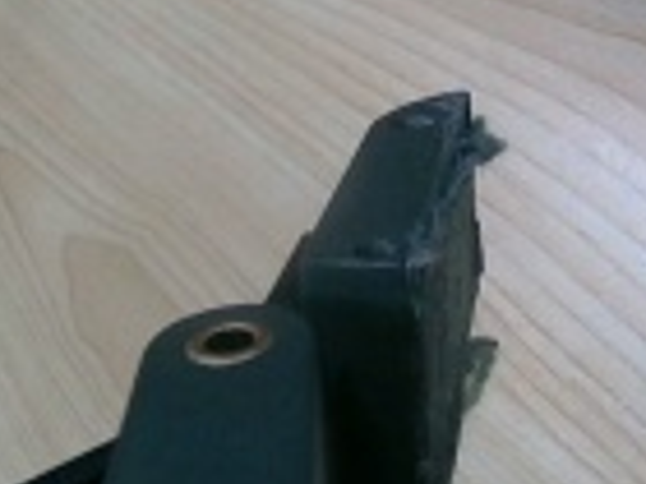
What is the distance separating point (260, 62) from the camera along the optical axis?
289mm

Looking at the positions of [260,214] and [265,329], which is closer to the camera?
[265,329]

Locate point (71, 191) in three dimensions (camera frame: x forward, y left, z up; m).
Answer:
(0.308, 0.068, 0.015)

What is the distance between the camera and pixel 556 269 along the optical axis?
0.671 feet

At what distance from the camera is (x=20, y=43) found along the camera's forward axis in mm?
362

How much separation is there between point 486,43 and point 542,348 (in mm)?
84

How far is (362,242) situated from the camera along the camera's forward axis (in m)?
0.077

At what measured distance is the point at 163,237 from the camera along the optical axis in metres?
0.277

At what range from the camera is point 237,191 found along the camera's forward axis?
0.270 metres

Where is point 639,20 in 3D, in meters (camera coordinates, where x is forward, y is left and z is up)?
(0.220, -0.072, 0.051)

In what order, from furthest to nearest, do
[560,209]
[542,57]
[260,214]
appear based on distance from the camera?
[260,214] > [542,57] > [560,209]

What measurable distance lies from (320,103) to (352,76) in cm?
1.1

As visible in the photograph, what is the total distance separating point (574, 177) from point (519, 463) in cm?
6.1

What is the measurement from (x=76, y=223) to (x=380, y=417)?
0.233m

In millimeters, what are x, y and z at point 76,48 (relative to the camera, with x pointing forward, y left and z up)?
(343, 76, 63)

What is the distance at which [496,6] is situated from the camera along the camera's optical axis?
0.248 metres

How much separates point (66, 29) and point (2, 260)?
0.085 m

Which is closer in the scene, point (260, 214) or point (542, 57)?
point (542, 57)

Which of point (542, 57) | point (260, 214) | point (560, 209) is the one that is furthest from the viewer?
point (260, 214)

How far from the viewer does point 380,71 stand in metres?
0.260

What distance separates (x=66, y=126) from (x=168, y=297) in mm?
85

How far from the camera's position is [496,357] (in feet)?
0.669

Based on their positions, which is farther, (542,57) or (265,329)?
(542,57)
